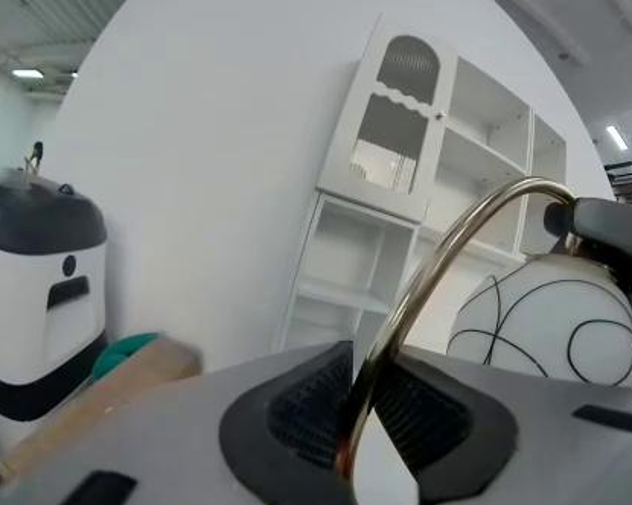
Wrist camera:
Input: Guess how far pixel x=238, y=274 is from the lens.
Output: 0.80 meters
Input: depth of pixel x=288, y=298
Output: 0.57 meters
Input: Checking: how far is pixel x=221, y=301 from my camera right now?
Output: 0.81 meters
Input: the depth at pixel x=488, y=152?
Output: 0.59 meters
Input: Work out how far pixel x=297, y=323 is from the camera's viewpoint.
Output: 0.82 meters
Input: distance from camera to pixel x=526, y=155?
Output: 0.59 meters
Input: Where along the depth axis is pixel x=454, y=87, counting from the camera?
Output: 0.68 meters
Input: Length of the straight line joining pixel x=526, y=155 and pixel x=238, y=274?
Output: 1.15 meters
